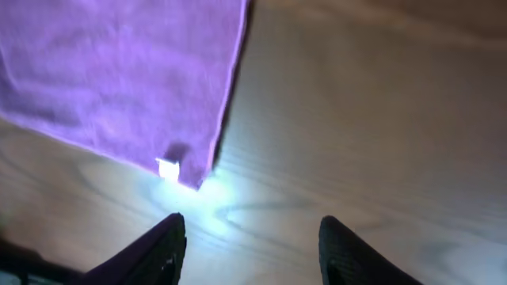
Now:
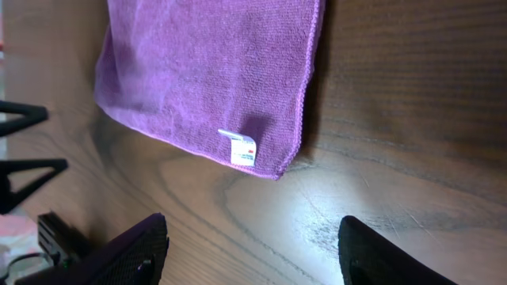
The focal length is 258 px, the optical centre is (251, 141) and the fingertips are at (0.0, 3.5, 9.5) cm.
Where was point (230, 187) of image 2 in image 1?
[155, 186]
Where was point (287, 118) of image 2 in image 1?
[202, 150]
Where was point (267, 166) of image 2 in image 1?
[188, 181]
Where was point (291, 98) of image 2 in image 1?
[205, 137]
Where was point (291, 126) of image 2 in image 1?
[205, 155]
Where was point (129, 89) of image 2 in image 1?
[30, 94]
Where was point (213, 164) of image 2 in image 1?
[139, 170]
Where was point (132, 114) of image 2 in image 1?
[42, 122]
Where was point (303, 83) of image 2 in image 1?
[215, 132]
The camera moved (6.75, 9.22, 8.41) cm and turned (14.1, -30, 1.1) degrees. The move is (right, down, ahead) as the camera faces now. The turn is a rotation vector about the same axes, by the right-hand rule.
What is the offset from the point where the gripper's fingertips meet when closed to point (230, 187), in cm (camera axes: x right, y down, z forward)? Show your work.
Same point in image 1: (155, 186)
Lens distortion: small
Corrected for the turn = (155, 186) rotated by (-14.1, 30, -1.1) degrees = (295, 254)
Parallax in y = 254 - 187 = 67 px
Pixels from centre = 254 - 141 = 113 px
Depth = (focal length * move down - pixels from centre * move ahead) / parallax = (258 * 9.22 - 113 * 8.41) / 67 = (2378.76 - 950.33) / 67 = 1428.43 / 67 = 21.3 cm
Right of the camera = (x - centre x) * depth / focal length = (230 - 251) * 21.3 / 258 = -1.7 cm
Down from the camera = (y - centre y) * depth / focal length = (187 - 141) * 21.3 / 258 = 3.8 cm
From the fingertips = (right, down, depth) - fingertips = (-1.7, 3.8, 21.3) - (0.0, 3.5, 9.5) = (-1.7, 0.3, 11.8) cm
Between the fingers? no
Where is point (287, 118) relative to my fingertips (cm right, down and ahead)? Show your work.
Same point in image 1: (202, 150)
Lens distortion: small
Corrected for the turn = (202, 150) rotated by (-14.1, 30, -1.1) degrees = (344, 218)
Parallax in y = 218 - 118 = 100 px
Pixels from centre = 218 - 141 = 77 px
Depth = (focal length * move down - pixels from centre * move ahead) / parallax = (258 * 9.22 - 77 * 8.41) / 100 = (2378.76 - 647.57) / 100 = 1731.19 / 100 = 17.3 cm
Right of the camera = (x - centre x) * depth / focal length = (287 - 251) * 17.3 / 258 = 2.4 cm
Down from the camera = (y - centre y) * depth / focal length = (118 - 141) * 17.3 / 258 = -1.5 cm
From the fingertips = (right, down, depth) - fingertips = (2.4, -1.5, 17.3) - (0.0, 3.5, 9.5) = (2.4, -5.0, 7.8) cm
Between the fingers? no
